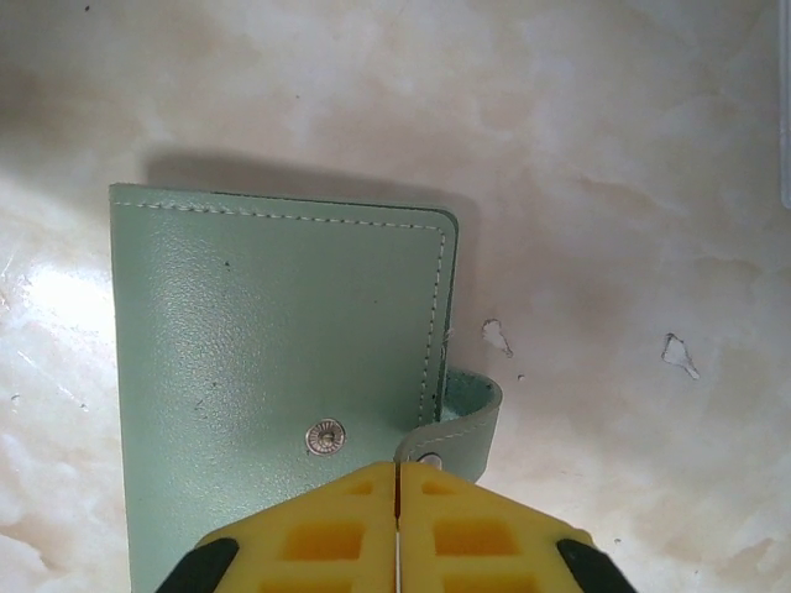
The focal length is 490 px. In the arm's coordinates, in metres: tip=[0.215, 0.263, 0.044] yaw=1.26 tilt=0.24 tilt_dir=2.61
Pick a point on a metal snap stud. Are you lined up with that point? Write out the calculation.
Metal snap stud: at (325, 435)
Spot straight below the gripper: (392, 428)
Offset right in the image: about -0.016 m
Offset up in the image: about 0.000 m
Image right, in the arm's axes = (cos(yaw), sin(yaw)) = (cos(1.26), sin(1.26)) = (0.306, 0.952)
Image up, in the arm's axes = (-sin(yaw), cos(yaw)) = (-0.952, 0.306)
Move = offset right * image right + offset up * image up = -0.016 * (0.306, 0.952) + 0.000 * (-0.952, 0.306) = (-0.005, -0.015) m
Target = tip + move = (0.215, 0.263) + (-0.005, -0.015) = (0.210, 0.248) m
Distance to move = sqrt((-0.005)^2 + (-0.015)^2) = 0.016 m
Lined up (within 0.02 m)? 0.016 < 0.02, so yes
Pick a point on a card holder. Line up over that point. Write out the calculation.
Card holder: at (278, 357)
Spot straight below the gripper: (392, 428)
Offset right in the image: about -0.025 m
Offset up in the image: about 0.019 m
Image right, in the arm's axes = (cos(yaw), sin(yaw)) = (cos(1.26), sin(1.26)) = (0.306, 0.952)
Image up, in the arm's axes = (-sin(yaw), cos(yaw)) = (-0.952, 0.306)
Move = offset right * image right + offset up * image up = -0.025 * (0.306, 0.952) + 0.019 * (-0.952, 0.306) = (-0.026, -0.018) m
Target = tip + move = (0.215, 0.263) + (-0.026, -0.018) = (0.189, 0.245) m
Distance to move = sqrt((-0.026)^2 + (-0.018)^2) = 0.032 m
Already lined up (within 0.02 m)? 0.032 >= 0.02, so no
